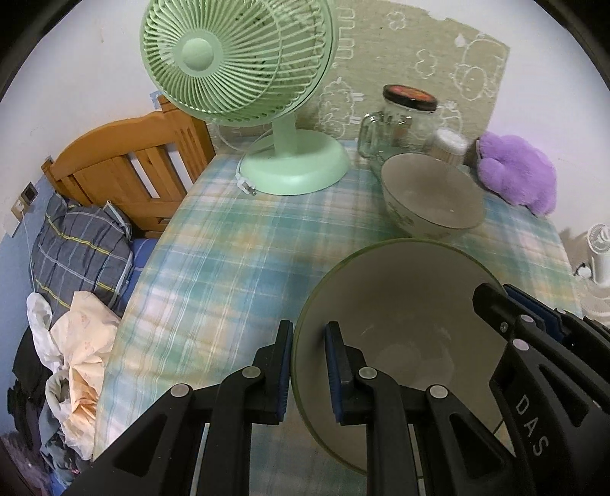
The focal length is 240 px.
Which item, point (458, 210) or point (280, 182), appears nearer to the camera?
point (458, 210)

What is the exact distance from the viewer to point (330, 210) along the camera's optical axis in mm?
291

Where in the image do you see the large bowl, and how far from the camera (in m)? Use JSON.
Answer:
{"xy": [400, 305], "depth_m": 0.141}

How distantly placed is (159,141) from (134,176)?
0.222 meters

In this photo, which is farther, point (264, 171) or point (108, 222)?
point (108, 222)

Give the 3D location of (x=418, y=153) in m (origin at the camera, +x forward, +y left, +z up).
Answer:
(0.253, -0.144, 0.146)

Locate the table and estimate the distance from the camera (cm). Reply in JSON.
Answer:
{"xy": [214, 244], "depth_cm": 26.9}

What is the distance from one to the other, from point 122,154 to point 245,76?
21.75 inches

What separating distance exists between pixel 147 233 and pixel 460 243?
3.186 ft

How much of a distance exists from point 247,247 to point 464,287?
224 millimetres

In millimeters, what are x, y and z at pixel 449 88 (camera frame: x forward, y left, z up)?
(250, -236, 297)

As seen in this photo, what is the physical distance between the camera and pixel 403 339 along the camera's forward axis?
14.5 centimetres

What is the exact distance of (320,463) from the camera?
14.7cm

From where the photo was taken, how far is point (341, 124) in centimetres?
37.0

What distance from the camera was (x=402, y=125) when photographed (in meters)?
0.233

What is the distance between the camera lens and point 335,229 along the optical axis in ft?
0.899

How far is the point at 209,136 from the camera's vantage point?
1.379ft

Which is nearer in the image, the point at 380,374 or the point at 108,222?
the point at 380,374

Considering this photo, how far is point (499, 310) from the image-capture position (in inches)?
3.50
